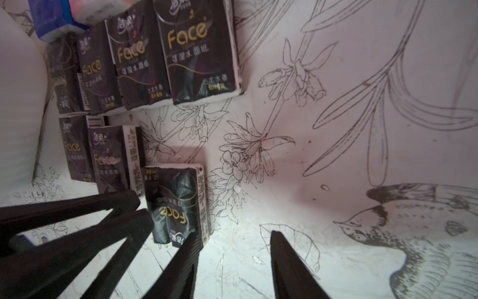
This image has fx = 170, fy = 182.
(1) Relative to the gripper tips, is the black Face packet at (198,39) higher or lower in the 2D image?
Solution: In the 2D image, the black Face packet at (198,39) appears higher than the gripper tips.
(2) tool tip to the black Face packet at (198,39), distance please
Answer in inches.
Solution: It measures 4.4 inches.
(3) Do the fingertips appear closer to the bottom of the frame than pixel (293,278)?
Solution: No.
